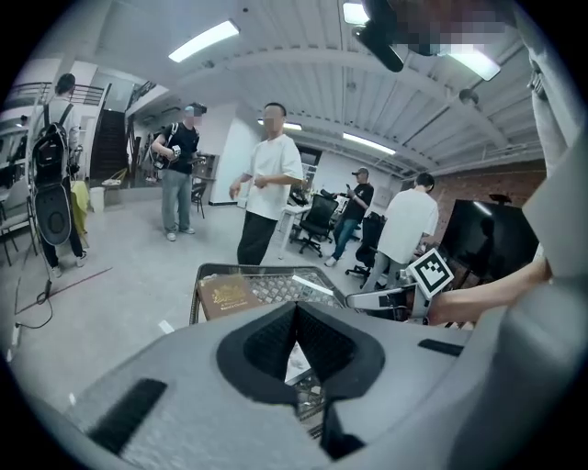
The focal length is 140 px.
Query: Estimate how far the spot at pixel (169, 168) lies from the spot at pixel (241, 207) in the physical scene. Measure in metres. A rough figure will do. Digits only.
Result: 2.8
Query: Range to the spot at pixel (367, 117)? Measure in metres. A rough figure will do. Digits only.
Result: 2.1
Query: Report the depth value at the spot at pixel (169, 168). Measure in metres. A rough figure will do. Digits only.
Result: 1.2
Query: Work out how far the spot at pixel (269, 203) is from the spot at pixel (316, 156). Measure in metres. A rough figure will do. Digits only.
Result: 4.3
